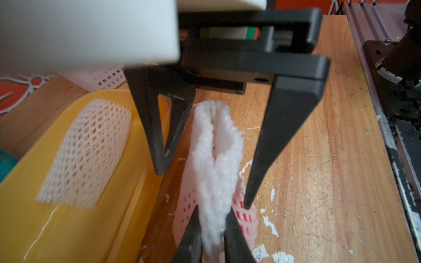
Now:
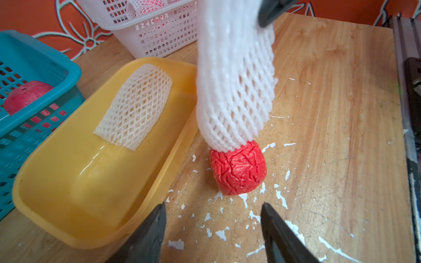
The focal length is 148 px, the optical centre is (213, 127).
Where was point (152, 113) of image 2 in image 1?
[108, 157]
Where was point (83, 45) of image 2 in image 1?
[28, 85]
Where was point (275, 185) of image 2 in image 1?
[262, 210]
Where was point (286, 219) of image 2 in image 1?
[279, 250]
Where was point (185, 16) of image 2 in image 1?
hidden
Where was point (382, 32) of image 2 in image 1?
[338, 20]
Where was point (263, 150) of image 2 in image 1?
[243, 171]
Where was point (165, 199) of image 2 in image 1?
[138, 261]
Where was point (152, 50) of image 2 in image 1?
[105, 79]
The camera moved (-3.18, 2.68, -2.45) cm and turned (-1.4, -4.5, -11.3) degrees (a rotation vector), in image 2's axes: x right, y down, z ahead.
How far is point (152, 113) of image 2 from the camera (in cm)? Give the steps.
Match in image 1: (108, 157)
Lens distortion: small
Without the rotation = (108, 157) rotated by (1.4, 4.5, 11.3) degrees = (122, 133)
Parallax in x = 122 - 152 = -30 px
Pixels from centre = 122 - 213 = -91 px
Depth = (focal length * move right - pixels from centre * move ahead) / parallax = (148 * (-3.18) - (-91) * (-2.45)) / (-30) = (-470.64 - 222.95) / (-30) = -693.59 / (-30) = 23.1 cm
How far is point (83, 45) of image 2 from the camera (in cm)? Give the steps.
Match in image 1: (28, 85)
Lens distortion: small, but non-square pixels can throw off triangulation
Depth: about 43.2 cm
